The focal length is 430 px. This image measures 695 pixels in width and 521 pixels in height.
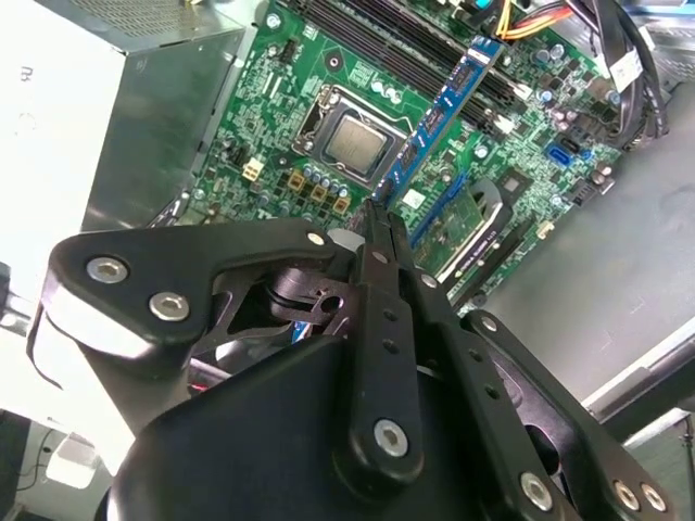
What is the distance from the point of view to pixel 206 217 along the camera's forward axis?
1.087ft

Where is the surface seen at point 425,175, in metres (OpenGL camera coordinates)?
(0.056, 0.058, -0.305)

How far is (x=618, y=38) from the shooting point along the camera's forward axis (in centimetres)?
19.2

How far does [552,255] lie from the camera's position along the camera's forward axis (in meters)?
0.310

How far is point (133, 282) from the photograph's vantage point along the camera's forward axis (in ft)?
0.244

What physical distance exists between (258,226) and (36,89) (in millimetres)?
110

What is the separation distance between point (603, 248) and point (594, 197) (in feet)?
0.148

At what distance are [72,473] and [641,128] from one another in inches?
17.38

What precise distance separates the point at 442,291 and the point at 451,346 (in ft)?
0.116

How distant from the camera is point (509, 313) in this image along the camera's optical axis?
0.324 metres

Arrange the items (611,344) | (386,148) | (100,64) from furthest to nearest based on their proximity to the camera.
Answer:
(386,148) → (611,344) → (100,64)

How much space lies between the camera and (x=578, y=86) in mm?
266

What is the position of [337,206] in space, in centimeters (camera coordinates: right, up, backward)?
(-0.7, 3.7, -31.5)

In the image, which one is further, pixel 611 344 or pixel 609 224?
pixel 609 224

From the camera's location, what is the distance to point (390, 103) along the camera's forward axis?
11.10 inches

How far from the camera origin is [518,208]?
1.022 feet

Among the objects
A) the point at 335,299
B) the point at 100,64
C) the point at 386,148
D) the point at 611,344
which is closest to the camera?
the point at 335,299

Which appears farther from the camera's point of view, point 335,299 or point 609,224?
point 609,224

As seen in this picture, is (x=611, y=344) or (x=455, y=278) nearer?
(x=611, y=344)

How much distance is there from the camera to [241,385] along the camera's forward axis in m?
0.070

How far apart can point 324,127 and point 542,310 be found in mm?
194

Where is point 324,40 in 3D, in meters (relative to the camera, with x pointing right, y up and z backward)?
(-0.014, 0.134, -0.265)

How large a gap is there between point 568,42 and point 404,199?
0.455ft
